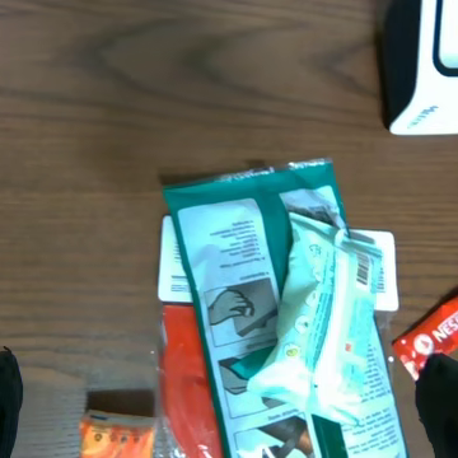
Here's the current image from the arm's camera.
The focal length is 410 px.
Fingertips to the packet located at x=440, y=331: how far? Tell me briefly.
The packet located at x=440, y=331 is located 325 mm from the end effector's fingertips.

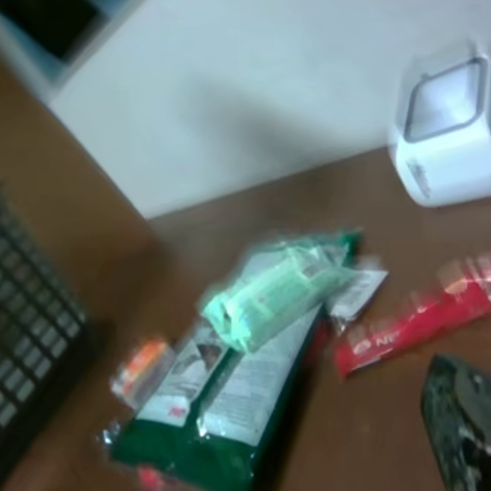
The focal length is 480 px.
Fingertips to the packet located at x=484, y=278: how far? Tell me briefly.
The packet located at x=484, y=278 is located 325 mm from the end effector's fingertips.

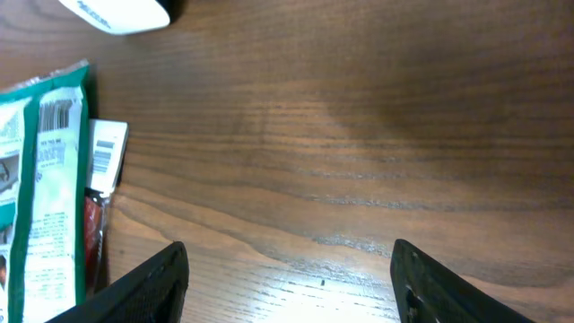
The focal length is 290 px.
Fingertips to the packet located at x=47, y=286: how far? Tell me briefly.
The packet located at x=47, y=286 is located 262 mm from the end effector's fingertips.

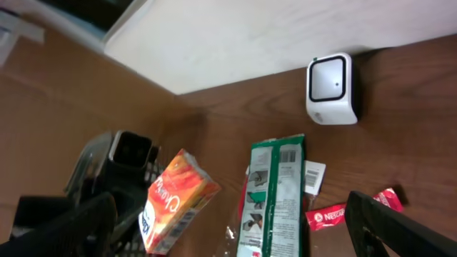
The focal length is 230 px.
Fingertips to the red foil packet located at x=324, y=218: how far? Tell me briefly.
The red foil packet located at x=324, y=218 is located 384 mm from the end effector's fingertips.

